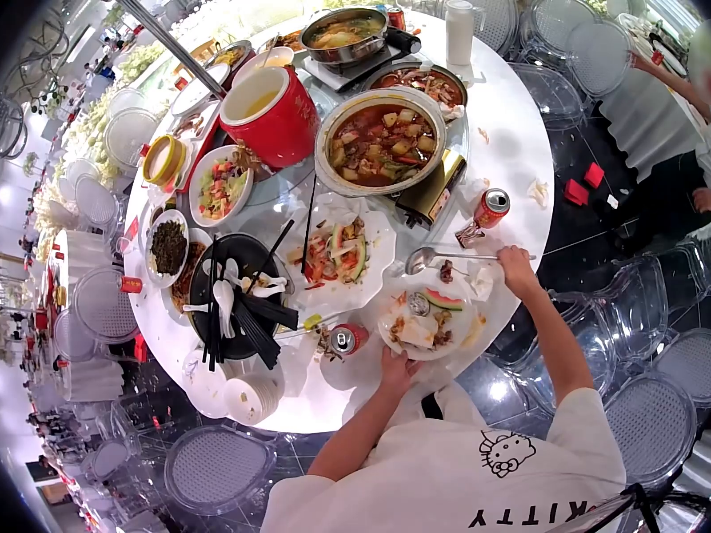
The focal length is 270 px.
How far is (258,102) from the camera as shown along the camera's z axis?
1.857 feet

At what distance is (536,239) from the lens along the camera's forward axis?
559mm

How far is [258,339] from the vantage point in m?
0.492

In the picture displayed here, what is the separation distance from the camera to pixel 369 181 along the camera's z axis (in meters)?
0.518

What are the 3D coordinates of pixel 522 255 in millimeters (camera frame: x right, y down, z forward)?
(337, -23, 478)

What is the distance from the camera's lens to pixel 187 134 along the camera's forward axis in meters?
0.729

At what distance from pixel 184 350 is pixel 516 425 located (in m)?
1.668

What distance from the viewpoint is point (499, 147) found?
608 millimetres

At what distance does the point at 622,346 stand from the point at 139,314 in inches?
80.77

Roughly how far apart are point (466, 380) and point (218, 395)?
1.155 metres

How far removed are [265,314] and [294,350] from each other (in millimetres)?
207

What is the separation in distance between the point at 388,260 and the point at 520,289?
0.916 ft

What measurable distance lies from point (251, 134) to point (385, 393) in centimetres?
62.3

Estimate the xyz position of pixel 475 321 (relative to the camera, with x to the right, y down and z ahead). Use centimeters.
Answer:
(26.8, 12.5, 56.4)

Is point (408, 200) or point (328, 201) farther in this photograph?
point (328, 201)

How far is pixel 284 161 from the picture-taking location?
68.8 centimetres

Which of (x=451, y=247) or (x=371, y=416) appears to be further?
(x=451, y=247)

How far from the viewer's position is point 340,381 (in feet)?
2.106

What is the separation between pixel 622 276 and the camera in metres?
0.719

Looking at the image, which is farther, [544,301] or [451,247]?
[451,247]

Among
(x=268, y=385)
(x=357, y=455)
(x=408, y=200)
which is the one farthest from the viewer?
(x=268, y=385)

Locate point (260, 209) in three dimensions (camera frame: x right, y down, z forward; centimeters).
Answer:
(-28.0, -16.7, 76.2)

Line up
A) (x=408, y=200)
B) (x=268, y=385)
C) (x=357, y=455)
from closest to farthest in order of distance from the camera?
(x=357, y=455) → (x=408, y=200) → (x=268, y=385)
